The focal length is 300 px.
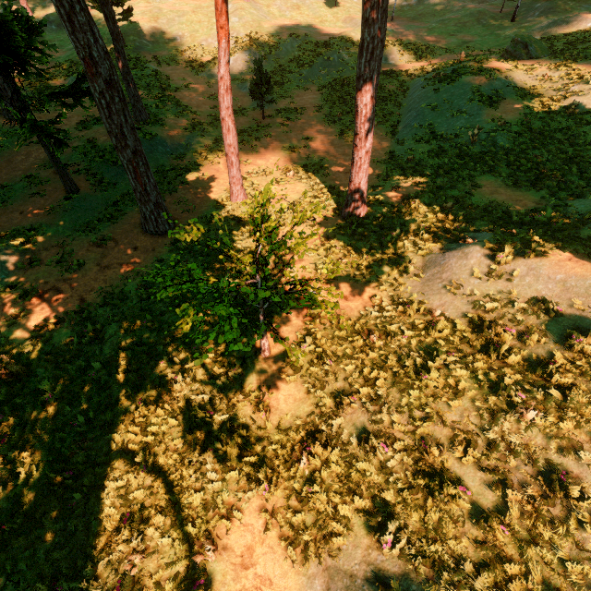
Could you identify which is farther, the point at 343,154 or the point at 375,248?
the point at 343,154

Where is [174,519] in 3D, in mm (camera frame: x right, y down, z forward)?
(-2640, 4905, 6473)

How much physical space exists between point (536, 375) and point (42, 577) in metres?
11.1

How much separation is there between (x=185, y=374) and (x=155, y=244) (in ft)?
22.0

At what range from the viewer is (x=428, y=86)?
65.3ft

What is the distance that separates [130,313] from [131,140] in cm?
618

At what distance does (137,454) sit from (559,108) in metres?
24.6

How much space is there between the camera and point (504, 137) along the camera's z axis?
14945 millimetres

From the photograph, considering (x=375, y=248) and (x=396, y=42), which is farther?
(x=396, y=42)

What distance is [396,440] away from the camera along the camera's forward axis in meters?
6.63

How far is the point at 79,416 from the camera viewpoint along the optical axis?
7664mm

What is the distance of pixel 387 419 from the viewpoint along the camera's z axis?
22.6ft

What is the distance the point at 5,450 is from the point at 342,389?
850 cm

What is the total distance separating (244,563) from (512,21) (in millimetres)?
47351

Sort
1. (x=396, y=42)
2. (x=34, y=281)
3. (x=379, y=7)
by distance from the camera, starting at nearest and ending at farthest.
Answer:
(x=379, y=7)
(x=34, y=281)
(x=396, y=42)

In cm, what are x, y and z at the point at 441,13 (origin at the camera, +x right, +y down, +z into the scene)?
(1758, -3389, 3550)

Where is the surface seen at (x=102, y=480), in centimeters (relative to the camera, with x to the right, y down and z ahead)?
(-453, 436, 696)

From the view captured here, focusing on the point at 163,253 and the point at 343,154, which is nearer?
the point at 163,253

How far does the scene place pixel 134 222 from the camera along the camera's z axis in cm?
1359

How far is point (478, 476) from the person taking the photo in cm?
583

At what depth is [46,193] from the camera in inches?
565

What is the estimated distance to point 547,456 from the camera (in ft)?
17.9

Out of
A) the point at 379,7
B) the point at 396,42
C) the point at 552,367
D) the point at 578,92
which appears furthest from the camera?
the point at 396,42
